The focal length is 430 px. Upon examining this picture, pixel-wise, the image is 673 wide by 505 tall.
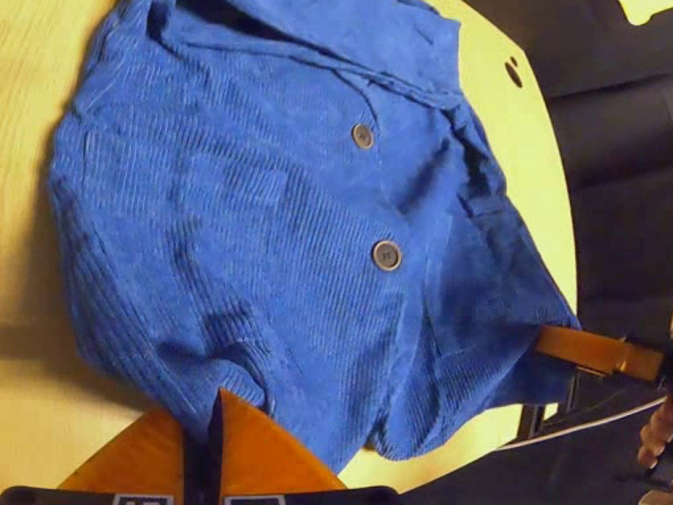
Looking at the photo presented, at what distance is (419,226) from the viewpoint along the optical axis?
1.088 feet

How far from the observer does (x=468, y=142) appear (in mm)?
411

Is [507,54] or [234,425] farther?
[507,54]

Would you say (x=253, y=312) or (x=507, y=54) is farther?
(x=507, y=54)

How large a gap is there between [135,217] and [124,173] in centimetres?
2.8

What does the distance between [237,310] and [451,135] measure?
1.017 ft

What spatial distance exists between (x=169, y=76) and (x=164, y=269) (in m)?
0.14

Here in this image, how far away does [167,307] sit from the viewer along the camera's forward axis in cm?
18.7

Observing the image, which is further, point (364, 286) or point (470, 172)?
point (470, 172)

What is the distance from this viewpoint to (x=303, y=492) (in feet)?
0.27

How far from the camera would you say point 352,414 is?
243 mm

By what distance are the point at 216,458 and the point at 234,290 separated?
5.02 inches

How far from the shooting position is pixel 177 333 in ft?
0.60

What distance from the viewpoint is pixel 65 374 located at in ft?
0.57

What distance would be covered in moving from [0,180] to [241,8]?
20.5 centimetres

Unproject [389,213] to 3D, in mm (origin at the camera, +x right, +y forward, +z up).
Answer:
(39, 306, 31)

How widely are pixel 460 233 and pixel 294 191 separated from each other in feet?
0.62

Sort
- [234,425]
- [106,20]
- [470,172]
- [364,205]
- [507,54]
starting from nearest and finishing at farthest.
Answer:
[234,425], [106,20], [364,205], [470,172], [507,54]

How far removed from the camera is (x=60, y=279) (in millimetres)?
179

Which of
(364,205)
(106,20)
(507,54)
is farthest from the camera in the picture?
(507,54)

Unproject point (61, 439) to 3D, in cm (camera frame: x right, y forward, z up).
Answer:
(-13.3, 16.4, -11.4)

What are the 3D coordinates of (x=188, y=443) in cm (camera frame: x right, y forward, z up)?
(-3.8, 10.3, -6.2)

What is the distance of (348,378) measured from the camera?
9.84 inches
